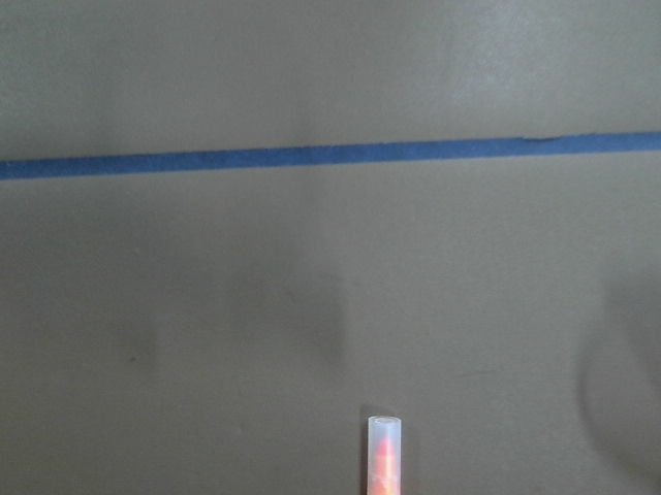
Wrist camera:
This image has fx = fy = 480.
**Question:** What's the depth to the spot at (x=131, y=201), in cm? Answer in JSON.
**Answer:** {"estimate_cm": 24.6}

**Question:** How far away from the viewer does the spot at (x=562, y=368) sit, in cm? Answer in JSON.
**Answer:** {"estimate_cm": 24.0}

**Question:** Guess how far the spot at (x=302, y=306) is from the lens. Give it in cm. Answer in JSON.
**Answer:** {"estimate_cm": 24.2}

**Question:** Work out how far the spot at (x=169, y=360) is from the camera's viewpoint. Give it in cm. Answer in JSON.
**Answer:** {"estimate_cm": 23.9}

